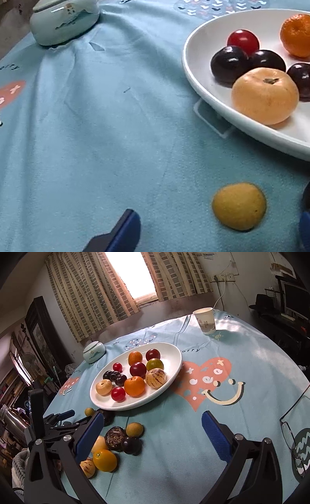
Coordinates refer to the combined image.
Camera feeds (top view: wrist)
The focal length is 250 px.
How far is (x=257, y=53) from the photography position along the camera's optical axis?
7.24 inches

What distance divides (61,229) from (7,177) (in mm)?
85

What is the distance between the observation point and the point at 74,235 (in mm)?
136

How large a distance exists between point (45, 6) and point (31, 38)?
0.131m

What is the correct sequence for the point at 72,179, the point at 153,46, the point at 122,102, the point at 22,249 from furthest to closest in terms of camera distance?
the point at 153,46 → the point at 122,102 → the point at 72,179 → the point at 22,249

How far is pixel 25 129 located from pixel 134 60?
14.3 cm

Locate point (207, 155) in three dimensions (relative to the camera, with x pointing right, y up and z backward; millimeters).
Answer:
(34, -20, -159)

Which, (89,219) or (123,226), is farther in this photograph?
(89,219)

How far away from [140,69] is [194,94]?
8.0 cm

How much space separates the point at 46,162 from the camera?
0.187 m

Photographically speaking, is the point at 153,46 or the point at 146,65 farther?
the point at 153,46

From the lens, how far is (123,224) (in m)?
0.102

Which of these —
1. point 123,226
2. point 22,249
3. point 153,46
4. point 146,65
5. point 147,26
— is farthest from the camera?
point 147,26

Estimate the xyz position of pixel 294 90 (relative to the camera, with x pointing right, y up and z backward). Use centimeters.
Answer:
(8.8, 2.5, -13.9)

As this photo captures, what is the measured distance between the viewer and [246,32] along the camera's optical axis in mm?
212

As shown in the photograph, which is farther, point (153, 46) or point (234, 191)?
point (153, 46)

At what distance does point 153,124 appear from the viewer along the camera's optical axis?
0.632 feet

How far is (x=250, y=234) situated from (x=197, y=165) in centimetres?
5.7

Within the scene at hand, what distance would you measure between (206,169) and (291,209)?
5.9cm

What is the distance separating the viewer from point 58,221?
0.145 meters

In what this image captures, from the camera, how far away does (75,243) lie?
13.1 cm

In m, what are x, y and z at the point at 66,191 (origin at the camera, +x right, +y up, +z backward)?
(-0.064, -0.043, -0.162)

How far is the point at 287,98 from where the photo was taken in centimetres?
13.7
